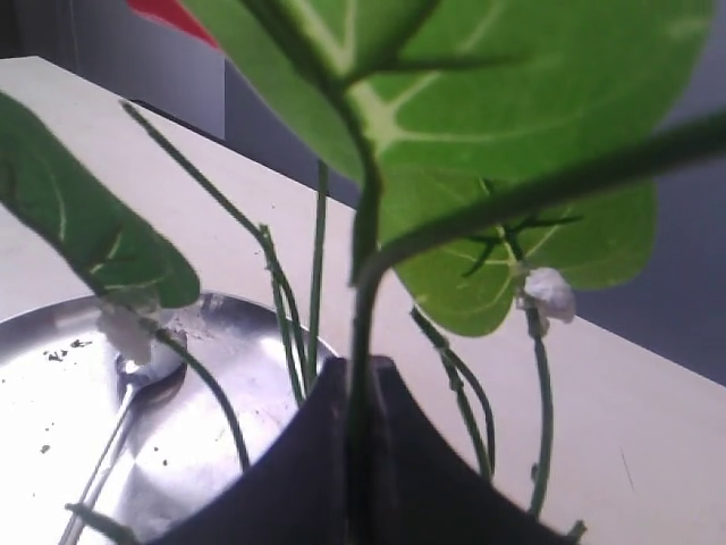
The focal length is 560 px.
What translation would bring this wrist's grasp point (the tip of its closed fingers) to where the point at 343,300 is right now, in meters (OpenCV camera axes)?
(-0.014, 0.007, 0.311)

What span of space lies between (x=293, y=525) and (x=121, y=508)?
0.254 m

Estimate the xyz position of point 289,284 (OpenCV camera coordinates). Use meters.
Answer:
(-0.056, 0.027, 0.435)

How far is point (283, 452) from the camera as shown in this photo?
80mm

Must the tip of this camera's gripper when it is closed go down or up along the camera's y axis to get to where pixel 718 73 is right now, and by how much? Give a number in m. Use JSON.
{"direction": "up", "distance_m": 0.220}

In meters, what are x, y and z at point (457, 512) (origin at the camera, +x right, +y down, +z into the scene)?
(0.011, 0.030, 0.065)

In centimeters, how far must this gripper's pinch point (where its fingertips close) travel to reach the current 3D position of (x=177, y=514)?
20.1

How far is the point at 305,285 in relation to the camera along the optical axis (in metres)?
0.441

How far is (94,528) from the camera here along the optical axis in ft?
0.847

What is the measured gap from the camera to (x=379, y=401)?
0.095 metres

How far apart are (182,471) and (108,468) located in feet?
0.120

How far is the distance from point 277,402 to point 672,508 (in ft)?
0.759

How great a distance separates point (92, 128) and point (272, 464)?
2.100ft

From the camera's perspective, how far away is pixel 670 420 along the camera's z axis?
37.2cm

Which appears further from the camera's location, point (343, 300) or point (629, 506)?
point (343, 300)

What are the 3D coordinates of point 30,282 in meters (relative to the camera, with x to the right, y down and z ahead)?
(-0.234, 0.022, 0.399)

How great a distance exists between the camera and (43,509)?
0.866 ft

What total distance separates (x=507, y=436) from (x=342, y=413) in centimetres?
28.1

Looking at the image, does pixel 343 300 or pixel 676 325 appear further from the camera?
pixel 676 325

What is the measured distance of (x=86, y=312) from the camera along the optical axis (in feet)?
1.200

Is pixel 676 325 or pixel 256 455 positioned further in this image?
pixel 676 325

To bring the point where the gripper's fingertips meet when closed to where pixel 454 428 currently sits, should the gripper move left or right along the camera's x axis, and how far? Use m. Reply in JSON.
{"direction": "right", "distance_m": 0.057}

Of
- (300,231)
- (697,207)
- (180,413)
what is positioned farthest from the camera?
(697,207)

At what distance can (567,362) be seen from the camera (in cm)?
40.7

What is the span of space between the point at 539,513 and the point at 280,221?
0.322 m

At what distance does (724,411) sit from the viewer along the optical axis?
1.266ft

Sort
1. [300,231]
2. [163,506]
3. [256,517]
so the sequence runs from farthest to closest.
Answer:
1. [300,231]
2. [163,506]
3. [256,517]
